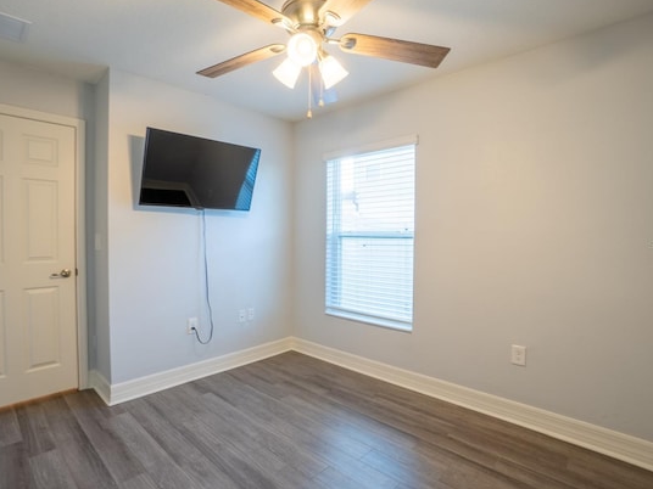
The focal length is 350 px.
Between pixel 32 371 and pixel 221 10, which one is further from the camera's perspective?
pixel 32 371

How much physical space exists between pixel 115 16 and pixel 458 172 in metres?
2.37

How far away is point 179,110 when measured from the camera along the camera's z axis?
2.81 meters

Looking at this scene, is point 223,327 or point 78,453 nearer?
point 78,453

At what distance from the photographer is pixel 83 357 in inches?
105

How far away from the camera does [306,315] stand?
3.69 m

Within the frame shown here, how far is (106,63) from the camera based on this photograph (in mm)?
2357

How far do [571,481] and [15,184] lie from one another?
12.4 feet

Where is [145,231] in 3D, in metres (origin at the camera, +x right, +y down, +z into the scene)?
(-1.41, -0.10, 2.65)

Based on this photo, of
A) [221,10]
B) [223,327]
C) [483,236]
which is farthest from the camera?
[223,327]

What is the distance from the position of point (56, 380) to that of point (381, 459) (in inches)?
95.4

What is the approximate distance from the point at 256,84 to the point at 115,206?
143 centimetres

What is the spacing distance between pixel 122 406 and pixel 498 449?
2.46 metres

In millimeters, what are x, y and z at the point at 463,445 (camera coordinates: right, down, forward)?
(792, 1178, 2125)

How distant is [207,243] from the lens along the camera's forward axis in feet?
10.1

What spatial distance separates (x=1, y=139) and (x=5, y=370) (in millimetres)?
1609

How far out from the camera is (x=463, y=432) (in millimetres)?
2270

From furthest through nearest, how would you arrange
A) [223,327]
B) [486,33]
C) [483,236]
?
[223,327] → [483,236] → [486,33]

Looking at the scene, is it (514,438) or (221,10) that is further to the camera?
(514,438)

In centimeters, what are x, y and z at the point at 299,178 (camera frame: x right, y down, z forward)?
(-30, -70, 373)

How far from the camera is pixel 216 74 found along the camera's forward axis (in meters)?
1.88

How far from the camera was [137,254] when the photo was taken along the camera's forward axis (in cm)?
260

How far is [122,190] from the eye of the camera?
252 cm
